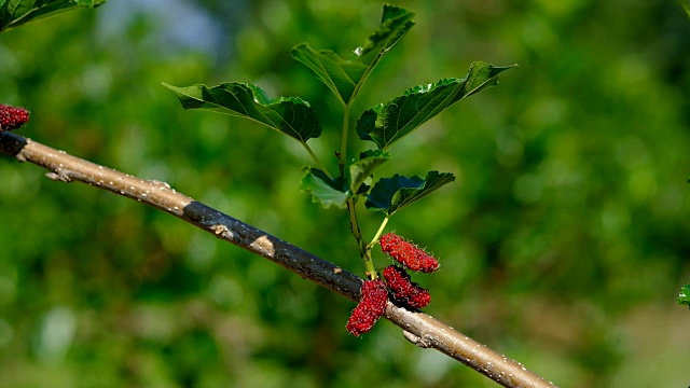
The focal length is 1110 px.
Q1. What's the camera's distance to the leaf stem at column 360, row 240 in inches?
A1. 15.6 inches

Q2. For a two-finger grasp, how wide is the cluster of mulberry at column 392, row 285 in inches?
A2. 1.1 inches

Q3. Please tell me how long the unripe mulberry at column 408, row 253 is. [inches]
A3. 0.9 inches

